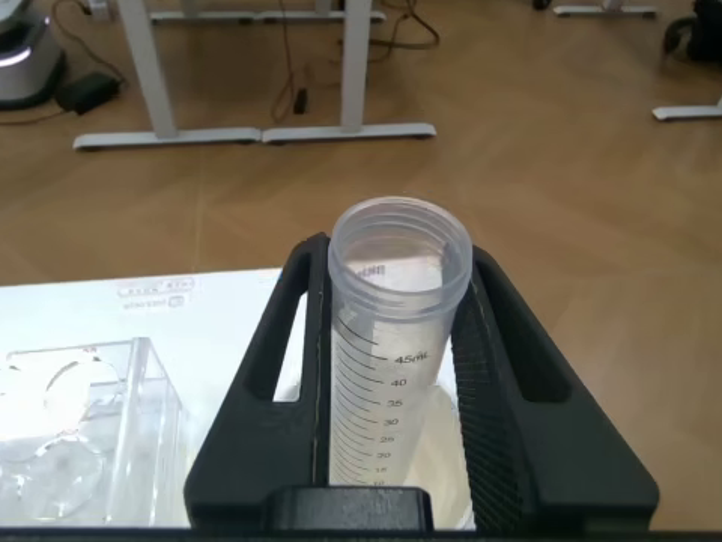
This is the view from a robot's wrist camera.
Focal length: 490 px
Input: What's the range from the camera to the spot at pixel (588, 60) in meters?
Output: 2.15
Input: Please report the distance between the lens and the spot at pixel (522, 65). I need it in meters.
Output: 2.09
Input: Which lies at the greater depth: the spot at pixel (122, 232) or the spot at pixel (68, 496)?
Output: spot at pixel (122, 232)
Input: depth of the spot at pixel (491, 167)
I need it in meters.
Output: 1.62
